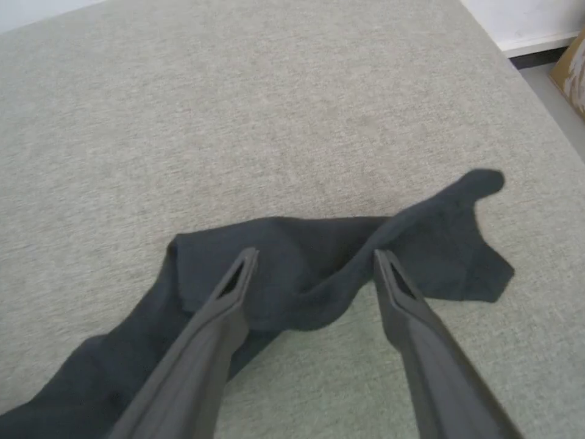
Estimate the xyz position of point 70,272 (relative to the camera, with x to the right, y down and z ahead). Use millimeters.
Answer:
(-120, 29, 170)

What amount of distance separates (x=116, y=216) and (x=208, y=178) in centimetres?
5.6

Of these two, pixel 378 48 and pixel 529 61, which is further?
pixel 529 61

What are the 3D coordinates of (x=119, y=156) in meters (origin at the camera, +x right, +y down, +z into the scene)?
(-0.108, -0.039, 0.194)

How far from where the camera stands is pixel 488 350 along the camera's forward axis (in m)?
0.135

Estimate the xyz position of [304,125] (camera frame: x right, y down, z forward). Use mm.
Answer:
(7, -60, 192)

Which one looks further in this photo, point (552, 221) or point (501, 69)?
point (501, 69)

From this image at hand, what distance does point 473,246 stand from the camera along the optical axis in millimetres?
145

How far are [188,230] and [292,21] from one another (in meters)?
0.189

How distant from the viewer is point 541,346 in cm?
13.2

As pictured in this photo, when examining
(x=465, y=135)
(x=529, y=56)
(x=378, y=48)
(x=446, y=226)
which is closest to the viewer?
(x=446, y=226)

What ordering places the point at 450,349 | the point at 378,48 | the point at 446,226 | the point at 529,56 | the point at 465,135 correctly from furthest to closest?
the point at 529,56 → the point at 378,48 → the point at 465,135 → the point at 446,226 → the point at 450,349

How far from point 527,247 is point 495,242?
0.057 ft

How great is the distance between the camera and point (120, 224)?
177 mm

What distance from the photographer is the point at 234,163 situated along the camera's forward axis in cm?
18.5

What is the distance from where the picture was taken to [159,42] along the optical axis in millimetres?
242

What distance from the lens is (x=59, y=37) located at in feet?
0.872

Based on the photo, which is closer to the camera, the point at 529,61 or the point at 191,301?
the point at 191,301

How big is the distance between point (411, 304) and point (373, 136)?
13.1cm

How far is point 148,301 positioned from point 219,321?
86 millimetres

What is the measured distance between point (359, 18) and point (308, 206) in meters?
0.176

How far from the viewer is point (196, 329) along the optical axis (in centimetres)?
7.6

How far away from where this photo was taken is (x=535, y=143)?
0.178 meters
